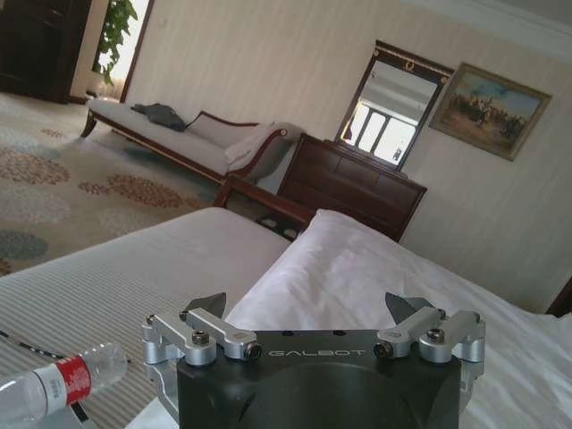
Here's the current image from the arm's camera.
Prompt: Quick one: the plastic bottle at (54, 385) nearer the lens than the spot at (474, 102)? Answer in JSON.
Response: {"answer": true}

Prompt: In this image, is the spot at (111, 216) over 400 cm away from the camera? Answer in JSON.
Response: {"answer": false}

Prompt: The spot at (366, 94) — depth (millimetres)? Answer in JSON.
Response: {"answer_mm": 3236}

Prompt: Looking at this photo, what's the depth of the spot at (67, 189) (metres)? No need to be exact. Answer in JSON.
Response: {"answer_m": 2.16}

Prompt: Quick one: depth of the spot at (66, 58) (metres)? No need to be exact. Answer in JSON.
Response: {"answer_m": 3.89}

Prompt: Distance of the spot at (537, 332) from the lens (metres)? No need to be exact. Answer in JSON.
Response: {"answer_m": 1.23}

